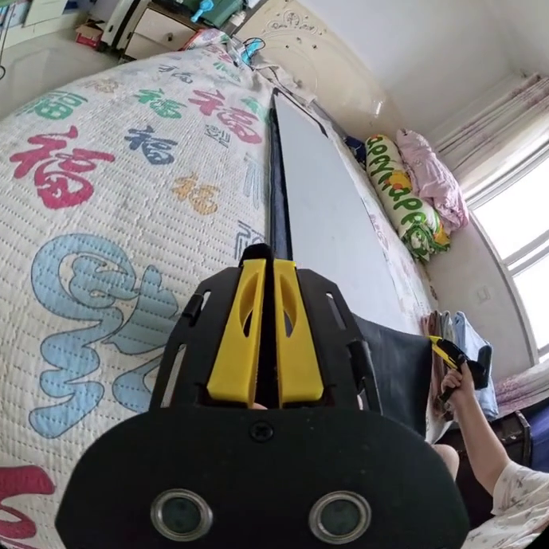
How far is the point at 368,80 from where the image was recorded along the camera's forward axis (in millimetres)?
1687

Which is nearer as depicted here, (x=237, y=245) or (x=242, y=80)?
(x=237, y=245)

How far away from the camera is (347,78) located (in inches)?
65.84

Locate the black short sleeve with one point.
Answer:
(392, 376)

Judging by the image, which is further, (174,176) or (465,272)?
(465,272)

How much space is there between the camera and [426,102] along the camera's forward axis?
5.860 ft

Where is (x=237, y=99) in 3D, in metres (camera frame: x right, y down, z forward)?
(-0.138, -0.655, 0.678)

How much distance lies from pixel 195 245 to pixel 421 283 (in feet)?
5.834

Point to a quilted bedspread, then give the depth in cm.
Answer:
(81, 185), 20.8 cm

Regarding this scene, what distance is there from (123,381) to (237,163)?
0.462 metres

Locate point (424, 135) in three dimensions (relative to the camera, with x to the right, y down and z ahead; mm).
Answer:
(1866, -1647, 2052)

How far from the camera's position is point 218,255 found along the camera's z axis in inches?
12.76

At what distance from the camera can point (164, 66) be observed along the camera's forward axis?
47.4 centimetres

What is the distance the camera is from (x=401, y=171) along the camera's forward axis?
165.3cm

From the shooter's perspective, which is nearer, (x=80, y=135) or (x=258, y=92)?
(x=80, y=135)

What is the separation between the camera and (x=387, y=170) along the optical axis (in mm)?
1708

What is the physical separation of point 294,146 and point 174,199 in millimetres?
611

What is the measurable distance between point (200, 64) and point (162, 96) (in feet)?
1.725

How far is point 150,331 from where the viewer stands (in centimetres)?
22.0
